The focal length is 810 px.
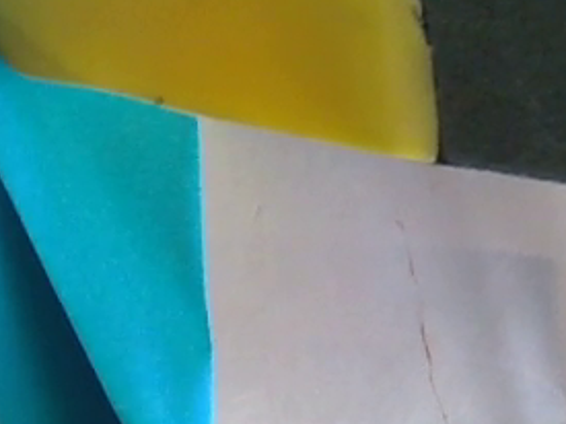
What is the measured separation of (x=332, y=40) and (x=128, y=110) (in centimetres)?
2.9

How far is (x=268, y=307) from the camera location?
11.3 cm

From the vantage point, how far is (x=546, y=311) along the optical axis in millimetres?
230

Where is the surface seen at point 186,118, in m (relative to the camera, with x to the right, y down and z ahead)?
(-0.010, -0.009, 0.081)

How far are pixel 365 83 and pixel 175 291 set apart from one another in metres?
0.035

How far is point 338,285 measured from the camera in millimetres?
130

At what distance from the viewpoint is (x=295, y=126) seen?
5.6cm

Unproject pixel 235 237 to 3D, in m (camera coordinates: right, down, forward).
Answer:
(-0.006, 0.003, 0.107)

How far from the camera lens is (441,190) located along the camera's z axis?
16.4 cm

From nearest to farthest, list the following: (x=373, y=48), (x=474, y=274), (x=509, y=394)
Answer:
(x=373, y=48) → (x=474, y=274) → (x=509, y=394)

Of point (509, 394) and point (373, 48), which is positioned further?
point (509, 394)

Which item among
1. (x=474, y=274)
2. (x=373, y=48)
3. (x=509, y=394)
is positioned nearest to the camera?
(x=373, y=48)

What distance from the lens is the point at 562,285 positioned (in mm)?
243

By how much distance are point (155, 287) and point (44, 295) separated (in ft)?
0.035

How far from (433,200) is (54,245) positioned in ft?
0.336

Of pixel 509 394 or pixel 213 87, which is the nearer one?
pixel 213 87

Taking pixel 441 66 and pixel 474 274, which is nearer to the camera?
pixel 441 66

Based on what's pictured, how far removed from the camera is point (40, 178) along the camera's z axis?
7.1 centimetres

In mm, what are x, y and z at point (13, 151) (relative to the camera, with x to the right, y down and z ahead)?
(-23, -5, 69)

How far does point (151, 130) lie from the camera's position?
0.078 m

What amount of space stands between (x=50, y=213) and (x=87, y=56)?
1.6 centimetres

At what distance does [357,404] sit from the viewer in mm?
137
